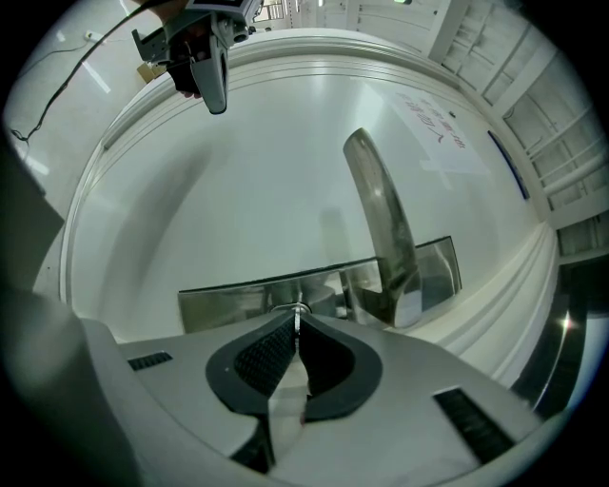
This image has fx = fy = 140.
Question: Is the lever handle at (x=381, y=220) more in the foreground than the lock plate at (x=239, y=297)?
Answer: Yep

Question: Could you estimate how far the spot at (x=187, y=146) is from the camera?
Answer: 187 millimetres

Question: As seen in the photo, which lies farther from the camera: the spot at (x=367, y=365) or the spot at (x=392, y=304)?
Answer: The spot at (x=392, y=304)

